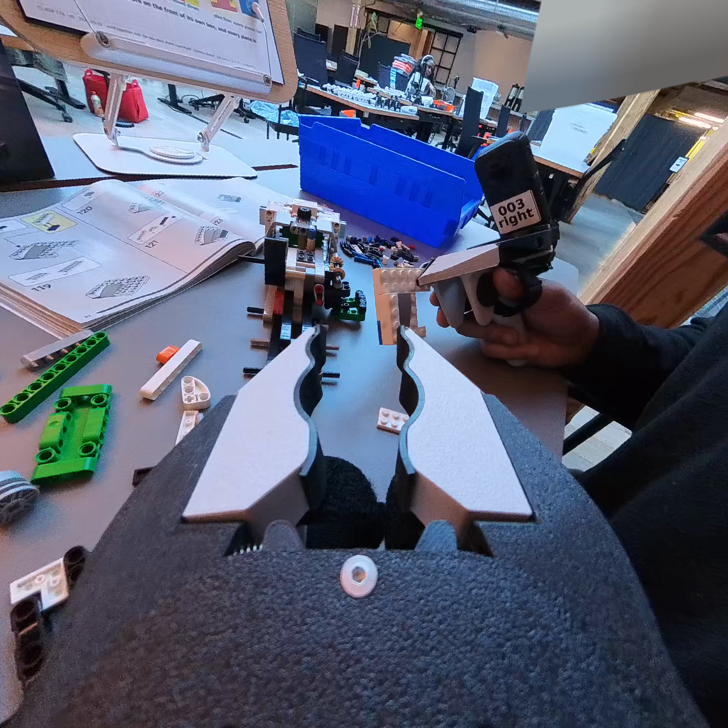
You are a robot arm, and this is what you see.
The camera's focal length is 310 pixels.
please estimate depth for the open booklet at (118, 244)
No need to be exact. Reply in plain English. From where the picture was taken, the open booklet at (118, 244) is about 29cm away.
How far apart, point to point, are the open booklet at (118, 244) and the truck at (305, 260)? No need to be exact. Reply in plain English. The real-world distance between the open booklet at (118, 244) and the truck at (305, 260) is approximately 18cm.
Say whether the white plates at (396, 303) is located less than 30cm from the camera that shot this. Yes
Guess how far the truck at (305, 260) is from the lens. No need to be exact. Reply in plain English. Looking through the camera, the truck at (305, 260) is about 26cm away.
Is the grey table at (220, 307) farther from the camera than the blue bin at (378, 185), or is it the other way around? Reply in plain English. Looking at the grey table at (220, 307) and the blue bin at (378, 185), the one further back is the blue bin.
